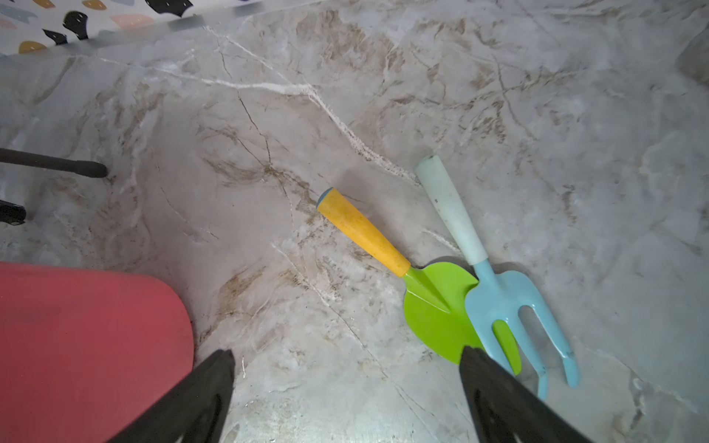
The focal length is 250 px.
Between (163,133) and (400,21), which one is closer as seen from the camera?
(400,21)

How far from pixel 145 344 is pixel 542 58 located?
0.443 metres

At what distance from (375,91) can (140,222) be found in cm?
31.0

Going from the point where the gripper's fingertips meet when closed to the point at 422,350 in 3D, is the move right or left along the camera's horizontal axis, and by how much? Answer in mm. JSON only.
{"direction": "right", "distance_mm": 67}

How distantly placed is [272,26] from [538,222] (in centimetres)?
36.4

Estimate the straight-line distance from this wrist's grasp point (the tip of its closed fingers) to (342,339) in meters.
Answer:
0.155

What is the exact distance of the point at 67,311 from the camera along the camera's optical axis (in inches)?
6.42

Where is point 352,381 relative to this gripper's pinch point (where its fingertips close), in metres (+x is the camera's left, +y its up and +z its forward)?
(-0.002, -0.090, 0.137)

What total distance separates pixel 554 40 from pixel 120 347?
46.5 centimetres

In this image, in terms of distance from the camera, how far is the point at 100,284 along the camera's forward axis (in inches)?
7.83

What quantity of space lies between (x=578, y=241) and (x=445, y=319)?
0.446ft

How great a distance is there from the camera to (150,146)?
0.311m

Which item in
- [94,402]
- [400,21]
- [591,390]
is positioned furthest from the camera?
[400,21]

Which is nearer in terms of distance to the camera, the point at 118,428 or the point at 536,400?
the point at 536,400

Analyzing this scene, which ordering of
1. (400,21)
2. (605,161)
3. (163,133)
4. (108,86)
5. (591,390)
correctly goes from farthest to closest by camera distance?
(108,86) → (163,133) → (400,21) → (605,161) → (591,390)

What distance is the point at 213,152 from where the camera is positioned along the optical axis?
0.296 m

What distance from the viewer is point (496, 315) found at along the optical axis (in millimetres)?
208

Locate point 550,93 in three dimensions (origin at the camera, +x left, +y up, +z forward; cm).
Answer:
(-20.1, 11.8, 24.7)

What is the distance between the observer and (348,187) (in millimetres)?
263

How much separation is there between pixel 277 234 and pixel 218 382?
0.620 ft

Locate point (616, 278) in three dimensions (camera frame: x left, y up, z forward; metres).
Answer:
(-0.231, -0.047, 0.214)

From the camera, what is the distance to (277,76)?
298mm

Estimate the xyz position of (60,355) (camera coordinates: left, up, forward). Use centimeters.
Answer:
(17.2, -7.5, 14.7)

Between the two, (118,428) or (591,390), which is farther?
(591,390)

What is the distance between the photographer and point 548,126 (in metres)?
0.242

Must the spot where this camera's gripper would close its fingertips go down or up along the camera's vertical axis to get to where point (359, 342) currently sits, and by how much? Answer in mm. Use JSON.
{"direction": "down", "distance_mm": 58}

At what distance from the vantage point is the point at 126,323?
7.63 inches
